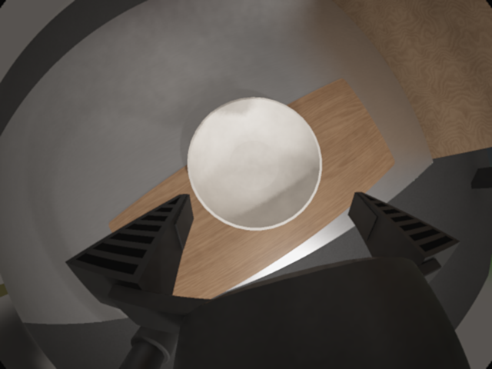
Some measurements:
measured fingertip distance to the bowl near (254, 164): 18.0 cm.
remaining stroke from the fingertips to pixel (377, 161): 19.1 cm.
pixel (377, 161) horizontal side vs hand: Right.
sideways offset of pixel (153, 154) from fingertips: Left by 16.7 cm.
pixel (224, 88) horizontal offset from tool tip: Left by 5.1 cm.
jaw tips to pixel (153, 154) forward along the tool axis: 18.5 cm.
